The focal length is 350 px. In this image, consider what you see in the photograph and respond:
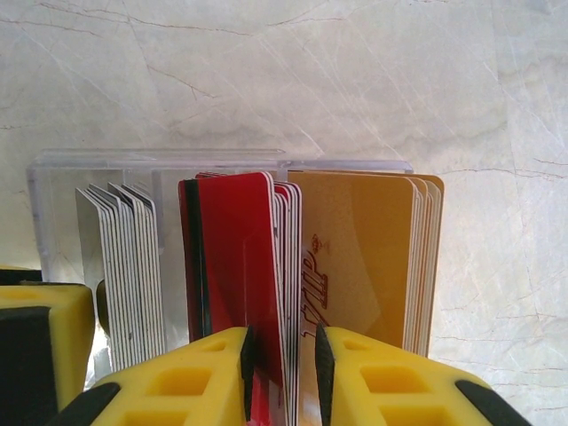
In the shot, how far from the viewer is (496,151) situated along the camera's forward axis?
6.59 inches

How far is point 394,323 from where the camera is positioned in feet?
0.304

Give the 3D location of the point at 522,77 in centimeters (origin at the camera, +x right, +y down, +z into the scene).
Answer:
(11.4, -6.4, 16.3)

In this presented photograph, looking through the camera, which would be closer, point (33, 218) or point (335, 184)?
point (335, 184)

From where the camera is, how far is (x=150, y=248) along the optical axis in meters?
0.091

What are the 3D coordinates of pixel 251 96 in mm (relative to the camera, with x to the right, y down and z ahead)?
(-11, -48, 141)

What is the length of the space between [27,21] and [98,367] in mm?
136

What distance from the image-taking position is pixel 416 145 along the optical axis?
0.521ft

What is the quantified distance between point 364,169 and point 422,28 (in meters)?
0.065

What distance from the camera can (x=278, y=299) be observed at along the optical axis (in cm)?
8.4

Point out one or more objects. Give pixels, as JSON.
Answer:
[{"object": "clear acrylic rack", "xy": [53, 204]}]

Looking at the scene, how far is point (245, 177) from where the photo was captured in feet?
0.281

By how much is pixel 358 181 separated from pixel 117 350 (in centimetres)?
7.8

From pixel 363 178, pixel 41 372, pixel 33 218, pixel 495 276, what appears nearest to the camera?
pixel 41 372

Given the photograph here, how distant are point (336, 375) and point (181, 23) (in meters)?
0.131

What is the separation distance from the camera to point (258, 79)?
0.140 m

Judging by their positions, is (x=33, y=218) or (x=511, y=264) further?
(x=511, y=264)

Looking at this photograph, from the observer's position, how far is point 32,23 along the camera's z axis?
0.402ft
